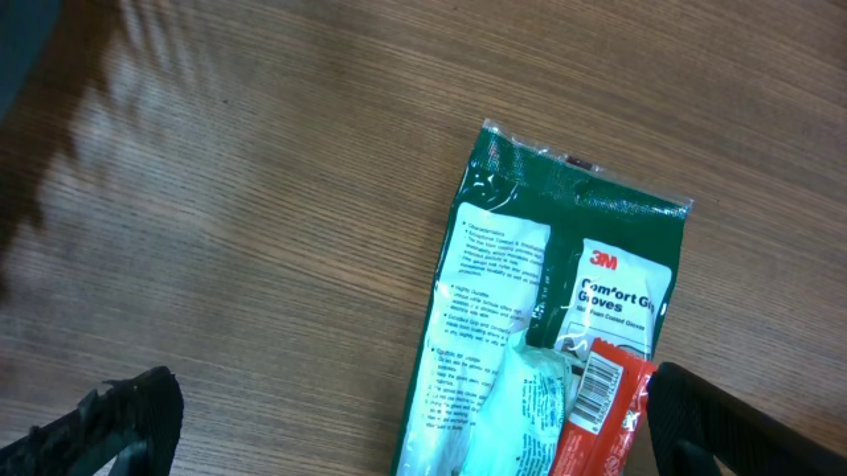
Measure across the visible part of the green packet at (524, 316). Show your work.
Real size ≈ 12.7 cm
Edge pixels: (431, 294), (654, 347)
Size in the image = √((654 - 431)² + (347 - 294)²) = 229 px
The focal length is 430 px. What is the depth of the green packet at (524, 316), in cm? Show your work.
Distance from the camera = focal length × real size / size in the image = 430 × 12.7 / 229 = 23.8 cm
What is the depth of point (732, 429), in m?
0.068
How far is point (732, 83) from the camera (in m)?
0.278
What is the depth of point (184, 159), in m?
0.220
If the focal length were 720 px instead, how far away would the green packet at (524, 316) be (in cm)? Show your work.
Distance from the camera = focal length × real size / size in the image = 720 × 12.7 / 229 = 39.9 cm
